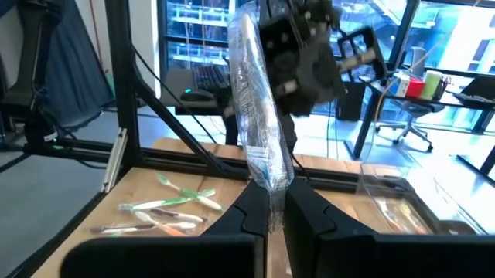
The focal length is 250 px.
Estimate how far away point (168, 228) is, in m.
0.457
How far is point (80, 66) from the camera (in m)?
2.598
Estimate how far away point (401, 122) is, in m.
3.382
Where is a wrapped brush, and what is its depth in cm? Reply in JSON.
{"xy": [259, 147], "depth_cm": 10.5}
